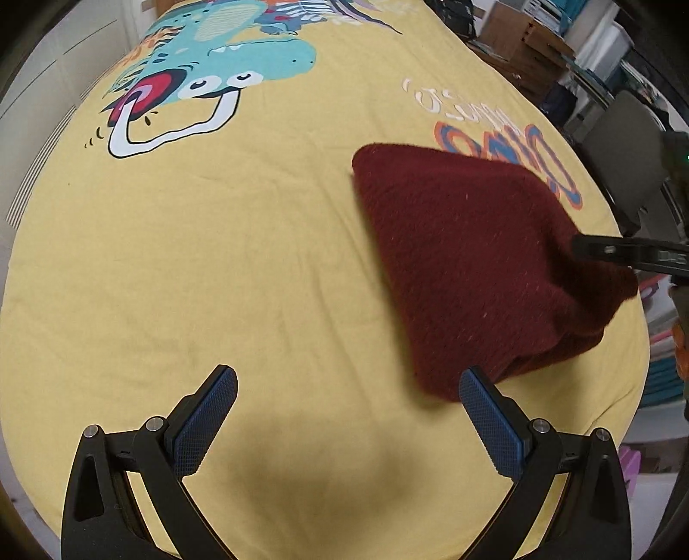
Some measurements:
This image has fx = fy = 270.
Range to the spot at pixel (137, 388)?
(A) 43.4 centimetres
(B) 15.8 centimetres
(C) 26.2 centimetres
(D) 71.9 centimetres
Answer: B
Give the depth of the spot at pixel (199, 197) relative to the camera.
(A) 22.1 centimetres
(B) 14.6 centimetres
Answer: A
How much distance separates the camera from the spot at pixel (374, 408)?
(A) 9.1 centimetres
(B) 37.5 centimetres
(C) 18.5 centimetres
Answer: C
